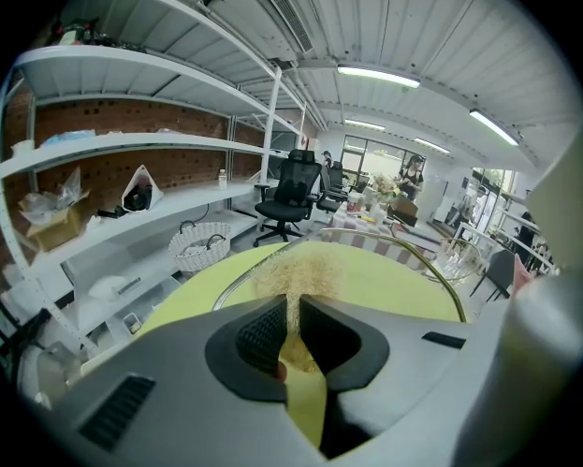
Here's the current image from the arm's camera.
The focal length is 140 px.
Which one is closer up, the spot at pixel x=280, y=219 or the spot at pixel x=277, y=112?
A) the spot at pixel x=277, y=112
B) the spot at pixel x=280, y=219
B
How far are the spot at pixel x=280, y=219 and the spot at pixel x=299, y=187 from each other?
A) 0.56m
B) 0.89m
A
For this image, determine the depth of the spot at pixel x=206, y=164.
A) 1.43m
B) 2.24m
A
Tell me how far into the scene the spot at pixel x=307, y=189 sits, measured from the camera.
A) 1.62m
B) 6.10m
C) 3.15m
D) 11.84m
A
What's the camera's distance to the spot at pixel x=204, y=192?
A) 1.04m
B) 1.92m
A
